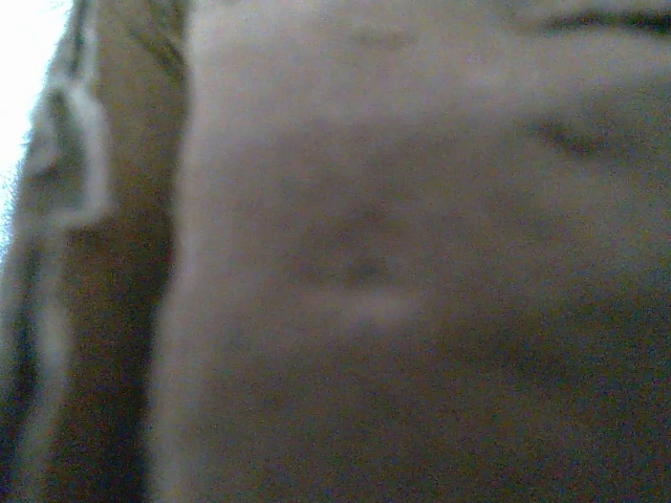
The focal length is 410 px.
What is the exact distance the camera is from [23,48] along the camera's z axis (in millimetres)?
254
